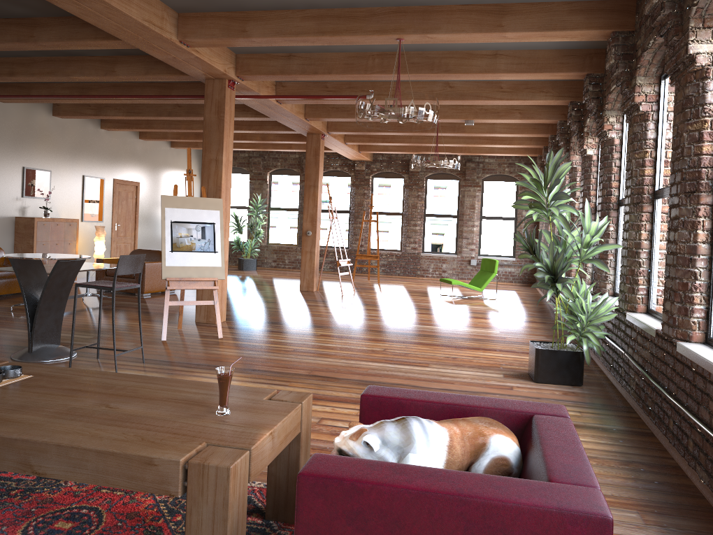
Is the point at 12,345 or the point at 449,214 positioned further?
the point at 449,214

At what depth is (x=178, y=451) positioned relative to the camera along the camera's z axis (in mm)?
2056

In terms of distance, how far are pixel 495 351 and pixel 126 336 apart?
160 inches

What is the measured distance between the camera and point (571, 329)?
211 inches

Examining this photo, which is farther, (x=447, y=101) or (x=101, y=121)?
(x=101, y=121)

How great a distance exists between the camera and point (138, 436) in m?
2.18

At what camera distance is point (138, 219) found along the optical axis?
14575mm

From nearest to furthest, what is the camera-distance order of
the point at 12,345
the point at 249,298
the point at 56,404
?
the point at 56,404 → the point at 12,345 → the point at 249,298

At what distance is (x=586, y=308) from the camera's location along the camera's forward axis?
5591 mm

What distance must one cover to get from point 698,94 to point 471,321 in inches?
223

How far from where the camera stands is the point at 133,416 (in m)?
2.39

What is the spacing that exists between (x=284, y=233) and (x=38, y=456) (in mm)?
15467

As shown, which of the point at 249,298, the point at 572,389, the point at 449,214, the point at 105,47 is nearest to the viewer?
the point at 572,389

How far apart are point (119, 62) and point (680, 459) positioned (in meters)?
7.56

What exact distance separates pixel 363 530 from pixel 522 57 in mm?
6253

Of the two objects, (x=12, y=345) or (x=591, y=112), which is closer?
(x=12, y=345)

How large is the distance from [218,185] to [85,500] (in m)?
5.34

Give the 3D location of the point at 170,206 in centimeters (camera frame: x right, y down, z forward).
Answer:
(-208, -68, 691)

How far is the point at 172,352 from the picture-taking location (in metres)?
6.12

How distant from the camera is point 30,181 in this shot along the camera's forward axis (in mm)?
11074

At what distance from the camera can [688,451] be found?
3.63 meters

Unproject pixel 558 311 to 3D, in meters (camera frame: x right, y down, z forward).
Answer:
(1.83, 0.40, 5.63)

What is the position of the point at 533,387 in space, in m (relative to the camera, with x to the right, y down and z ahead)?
(1.52, 1.03, 5.40)
